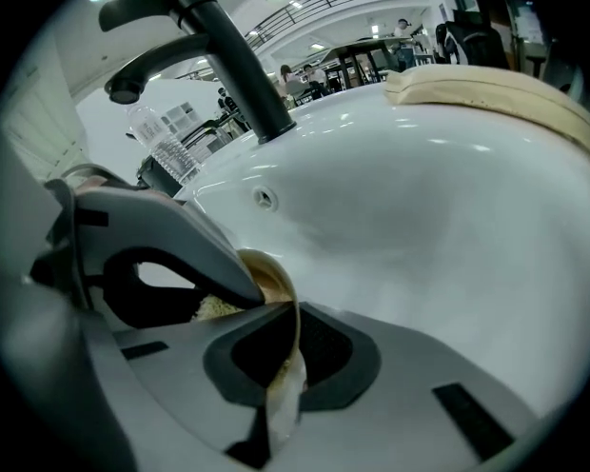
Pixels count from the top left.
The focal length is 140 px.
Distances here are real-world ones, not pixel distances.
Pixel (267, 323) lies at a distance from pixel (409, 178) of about 12 centimetres.
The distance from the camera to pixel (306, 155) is 9 centimetres.
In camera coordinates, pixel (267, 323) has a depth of 7 centimetres.
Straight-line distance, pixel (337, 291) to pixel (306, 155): 11 centimetres.
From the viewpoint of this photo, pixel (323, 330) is 7 centimetres away.
